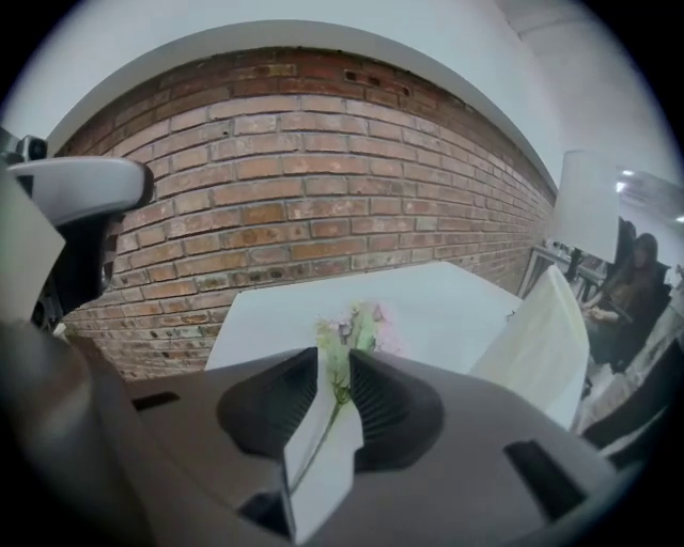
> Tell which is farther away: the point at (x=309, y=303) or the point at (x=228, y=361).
the point at (x=309, y=303)
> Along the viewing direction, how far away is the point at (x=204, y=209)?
0.334 meters
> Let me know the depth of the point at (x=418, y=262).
0.582 meters
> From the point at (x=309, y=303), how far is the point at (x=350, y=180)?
0.349 meters
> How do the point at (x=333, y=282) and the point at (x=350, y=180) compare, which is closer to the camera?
the point at (x=350, y=180)
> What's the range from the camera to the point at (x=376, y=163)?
0.406 meters
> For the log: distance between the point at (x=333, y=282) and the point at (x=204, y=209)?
0.413 meters
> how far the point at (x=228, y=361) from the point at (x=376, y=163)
0.590 meters
